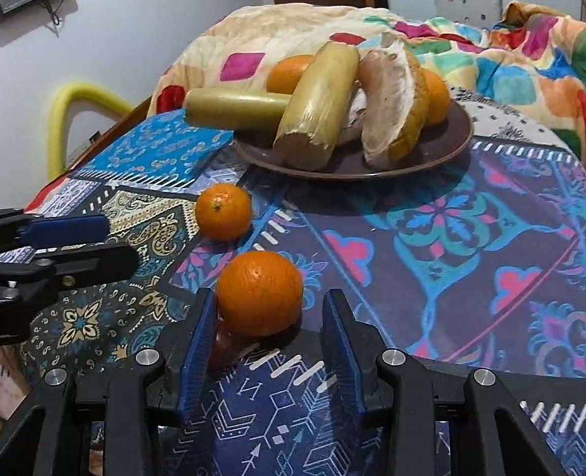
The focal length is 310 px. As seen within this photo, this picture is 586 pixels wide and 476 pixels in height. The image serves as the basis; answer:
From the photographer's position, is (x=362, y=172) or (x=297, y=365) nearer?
(x=297, y=365)

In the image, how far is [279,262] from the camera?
4.79 inches

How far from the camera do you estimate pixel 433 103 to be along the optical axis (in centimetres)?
19.9

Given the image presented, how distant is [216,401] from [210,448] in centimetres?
2.1

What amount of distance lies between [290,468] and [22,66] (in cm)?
138.0

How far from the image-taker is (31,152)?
33.75 inches

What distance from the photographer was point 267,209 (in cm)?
19.9

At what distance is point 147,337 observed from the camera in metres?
0.14

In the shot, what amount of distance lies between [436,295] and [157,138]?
323 mm

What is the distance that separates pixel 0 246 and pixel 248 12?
82.4 cm

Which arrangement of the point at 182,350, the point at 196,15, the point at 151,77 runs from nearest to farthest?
the point at 182,350 → the point at 151,77 → the point at 196,15

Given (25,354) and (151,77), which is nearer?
(25,354)

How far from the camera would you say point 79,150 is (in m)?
1.08

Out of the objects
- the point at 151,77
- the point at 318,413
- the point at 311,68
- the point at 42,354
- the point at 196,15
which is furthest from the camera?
the point at 196,15

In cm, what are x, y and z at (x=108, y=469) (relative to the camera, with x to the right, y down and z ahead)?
(-3.2, 4.4, 3.8)

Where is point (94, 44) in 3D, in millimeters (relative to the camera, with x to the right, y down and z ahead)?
(-862, -854, 981)

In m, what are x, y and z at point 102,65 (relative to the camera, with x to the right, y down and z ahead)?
(-0.846, -0.777, 1.062)

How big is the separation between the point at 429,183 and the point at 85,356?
0.755 ft

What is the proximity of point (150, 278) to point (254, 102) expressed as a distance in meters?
0.14

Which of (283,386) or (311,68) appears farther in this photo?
(311,68)

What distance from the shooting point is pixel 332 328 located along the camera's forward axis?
0.10 m

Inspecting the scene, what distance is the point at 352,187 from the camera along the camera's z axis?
19.9cm

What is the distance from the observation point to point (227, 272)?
4.72 inches
